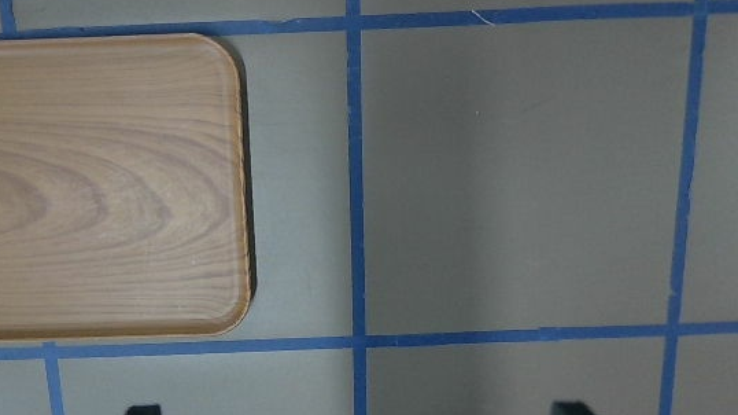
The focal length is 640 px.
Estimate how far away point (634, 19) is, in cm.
44.5
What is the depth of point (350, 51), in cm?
45.1
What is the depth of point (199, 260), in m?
0.481
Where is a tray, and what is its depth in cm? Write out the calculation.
Location: (54, 182)
Edge pixels: (49, 39), (56, 336)
Size in pixels = sqrt((56 - 49)^2 + (336 - 39)^2) = 297 px
Actual size: about 22.5 cm
Distance from the camera = focal length * actual size / size in pixels = 640 * 22.5 / 297 = 48.5 cm
